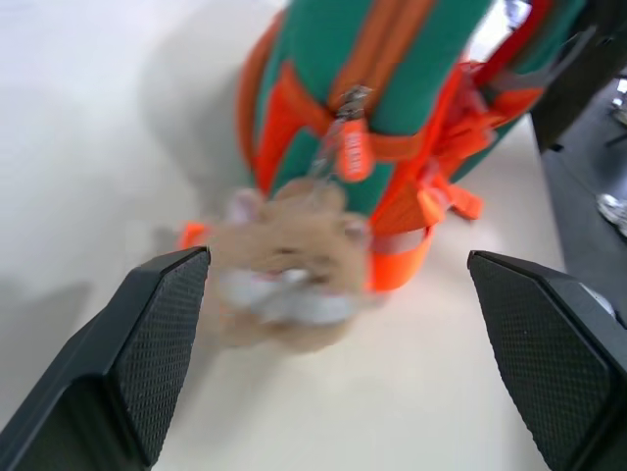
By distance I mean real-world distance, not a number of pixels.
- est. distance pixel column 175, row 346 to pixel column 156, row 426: 1.5 cm.
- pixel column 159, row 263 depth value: 8.5 cm.
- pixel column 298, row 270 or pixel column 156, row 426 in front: Pixel column 156, row 426.
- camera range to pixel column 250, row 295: 12.5 cm.
